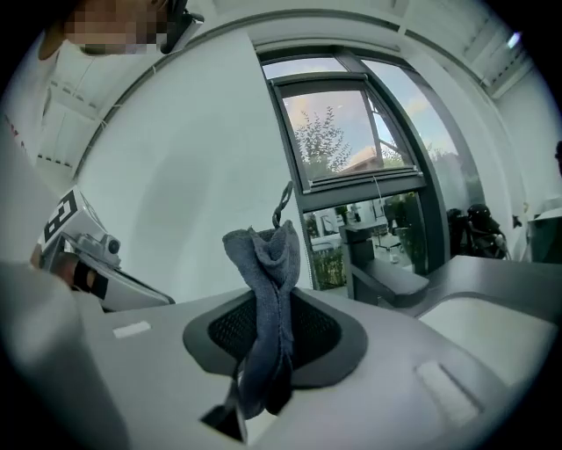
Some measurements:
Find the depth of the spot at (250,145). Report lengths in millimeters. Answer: 314 mm
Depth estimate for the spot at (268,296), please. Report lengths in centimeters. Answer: 8.5 cm
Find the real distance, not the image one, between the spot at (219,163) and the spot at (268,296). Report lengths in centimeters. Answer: 35.0 cm
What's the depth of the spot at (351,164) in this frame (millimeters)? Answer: 598 mm
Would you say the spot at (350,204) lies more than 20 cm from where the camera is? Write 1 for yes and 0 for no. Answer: 1
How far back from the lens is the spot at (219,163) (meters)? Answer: 0.323 m
